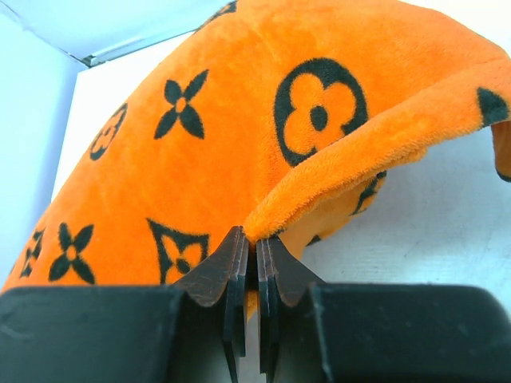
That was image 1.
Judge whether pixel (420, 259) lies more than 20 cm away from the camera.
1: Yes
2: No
1
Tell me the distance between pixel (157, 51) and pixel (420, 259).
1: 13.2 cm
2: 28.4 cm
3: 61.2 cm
3
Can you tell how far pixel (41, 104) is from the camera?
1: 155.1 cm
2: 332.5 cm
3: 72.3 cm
3
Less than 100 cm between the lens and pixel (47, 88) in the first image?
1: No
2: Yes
2
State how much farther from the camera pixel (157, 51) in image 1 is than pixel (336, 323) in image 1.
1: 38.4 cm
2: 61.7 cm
2
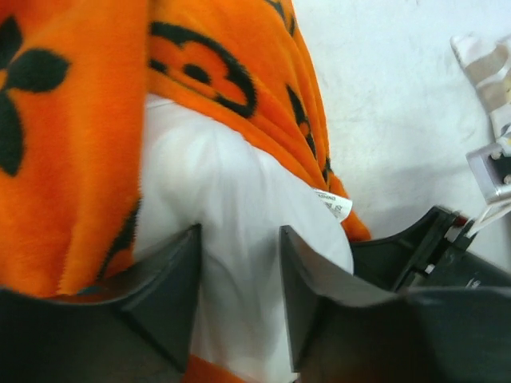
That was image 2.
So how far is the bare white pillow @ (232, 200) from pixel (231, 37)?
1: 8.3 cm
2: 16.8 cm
1
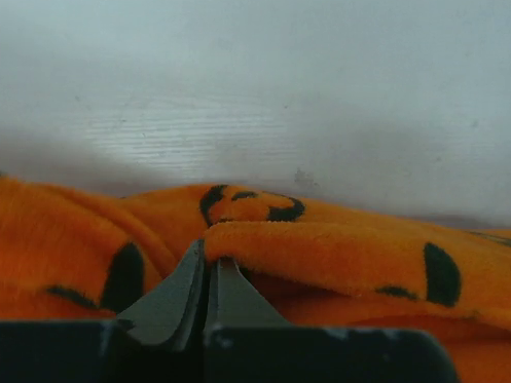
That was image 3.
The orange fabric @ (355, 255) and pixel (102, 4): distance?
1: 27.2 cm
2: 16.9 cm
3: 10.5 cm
1
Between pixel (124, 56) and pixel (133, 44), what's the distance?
1.2 cm
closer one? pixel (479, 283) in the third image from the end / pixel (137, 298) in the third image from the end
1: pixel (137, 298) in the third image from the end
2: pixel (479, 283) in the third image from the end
1
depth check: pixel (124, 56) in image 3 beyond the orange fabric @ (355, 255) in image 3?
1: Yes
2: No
1
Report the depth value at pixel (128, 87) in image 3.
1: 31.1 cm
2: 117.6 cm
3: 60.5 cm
1
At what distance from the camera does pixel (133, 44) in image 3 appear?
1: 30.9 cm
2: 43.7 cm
1
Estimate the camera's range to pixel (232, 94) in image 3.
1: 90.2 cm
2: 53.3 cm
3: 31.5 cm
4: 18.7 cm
3
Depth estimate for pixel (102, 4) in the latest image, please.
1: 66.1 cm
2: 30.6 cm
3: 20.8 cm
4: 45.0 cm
2
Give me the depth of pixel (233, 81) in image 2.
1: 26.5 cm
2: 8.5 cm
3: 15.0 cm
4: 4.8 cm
3
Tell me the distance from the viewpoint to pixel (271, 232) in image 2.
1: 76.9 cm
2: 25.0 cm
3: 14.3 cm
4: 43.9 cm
3
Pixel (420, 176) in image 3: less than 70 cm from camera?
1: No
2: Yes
2
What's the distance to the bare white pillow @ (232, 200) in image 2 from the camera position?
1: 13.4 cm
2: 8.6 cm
1
